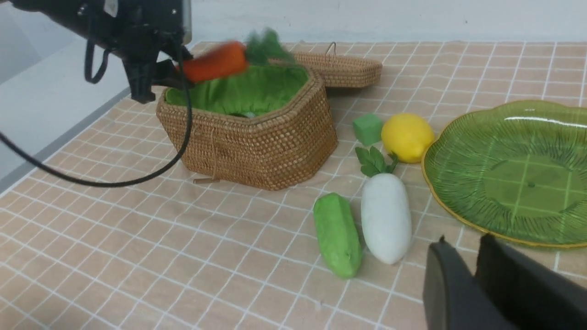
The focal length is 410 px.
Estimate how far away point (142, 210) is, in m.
0.671
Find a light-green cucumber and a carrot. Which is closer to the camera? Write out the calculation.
Light-green cucumber: at (337, 234), depth ≈ 48.0 cm
Carrot: at (223, 62), depth ≈ 54.1 cm
Depths: 48.0 < 54.1
Closer: light-green cucumber
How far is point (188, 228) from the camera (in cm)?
60.9
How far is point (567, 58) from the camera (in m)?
0.677
